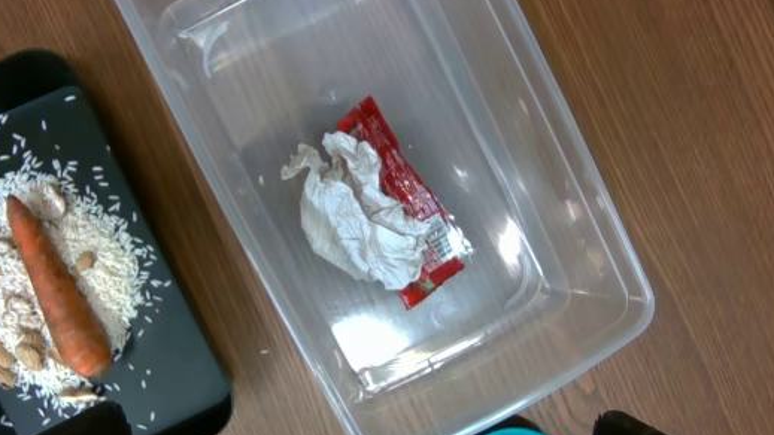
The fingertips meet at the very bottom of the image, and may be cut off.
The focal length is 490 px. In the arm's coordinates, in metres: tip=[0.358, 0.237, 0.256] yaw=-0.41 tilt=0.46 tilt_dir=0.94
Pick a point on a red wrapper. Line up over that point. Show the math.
Red wrapper: at (363, 122)
Going straight down, the gripper lands at: (323, 301)
Offset right in the picture ≈ 0.023 m
Offset up in the picture ≈ 0.117 m
Picture right, in the arm's axes = (cos(yaw), sin(yaw)) = (cos(-0.41), sin(-0.41)) = (0.917, -0.399)
Picture up, in the arm's axes = (-sin(yaw), cos(yaw)) = (0.399, 0.917)
Move = offset right × picture right + offset up × picture up = 0.023 × (0.917, -0.399) + 0.117 × (0.399, 0.917) = (0.068, 0.098) m
Goal = tip + move = (0.358, 0.237) + (0.068, 0.098) = (0.426, 0.335) m
Length of the move = √(0.068² + 0.098²) = 0.119 m
Lined up to begin with (within 0.02 m)? 0.119 ≥ 0.02, so no
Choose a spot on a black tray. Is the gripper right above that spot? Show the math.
Black tray: at (24, 88)
Going straight down, the gripper lands at: (323, 301)
Offset right in the picture ≈ -0.201 m
Offset up in the picture ≈ 0.144 m
Picture right, in the arm's axes = (cos(yaw), sin(yaw)) = (cos(-0.41), sin(-0.41)) = (0.917, -0.399)
Picture up, in the arm's axes = (-sin(yaw), cos(yaw)) = (0.399, 0.917)
Move = offset right × picture right + offset up × picture up = -0.201 × (0.917, -0.399) + 0.144 × (0.399, 0.917) = (-0.127, 0.212) m
Goal = tip + move = (0.358, 0.237) + (-0.127, 0.212) = (0.231, 0.449) m
Length of the move = √((-0.127)² + 0.212²) = 0.247 m
Lined up (within 0.02 m)? 0.247 ≥ 0.02, so no
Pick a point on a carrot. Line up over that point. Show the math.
Carrot: at (78, 332)
Going straight down, the gripper lands at: (323, 301)
Offset right in the picture ≈ -0.160 m
Offset up in the picture ≈ -0.018 m
Picture right, in the arm's axes = (cos(yaw), sin(yaw)) = (cos(-0.41), sin(-0.41)) = (0.917, -0.399)
Picture up, in the arm's axes = (-sin(yaw), cos(yaw)) = (0.399, 0.917)
Move = offset right × picture right + offset up × picture up = -0.160 × (0.917, -0.399) + (-0.018) × (0.399, 0.917) = (-0.154, 0.047) m
Goal = tip + move = (0.358, 0.237) + (-0.154, 0.047) = (0.204, 0.284) m
Length of the move = √((-0.154)² + 0.047²) = 0.161 m
Lined up to begin with (within 0.02 m)? 0.161 ≥ 0.02, so no
